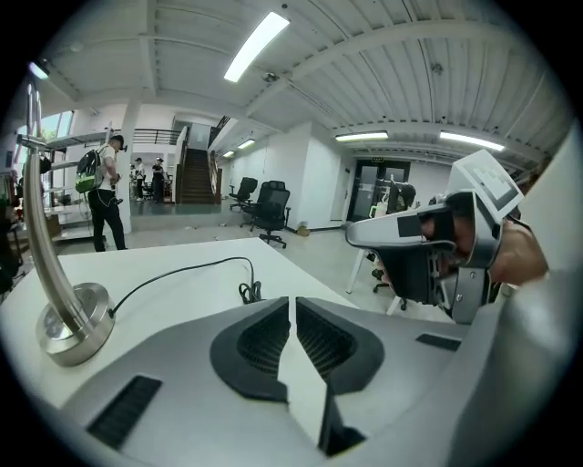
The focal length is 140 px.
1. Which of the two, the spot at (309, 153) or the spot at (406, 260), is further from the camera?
the spot at (309, 153)
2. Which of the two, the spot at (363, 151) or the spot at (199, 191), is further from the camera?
the spot at (199, 191)
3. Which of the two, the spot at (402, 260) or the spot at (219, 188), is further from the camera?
the spot at (219, 188)
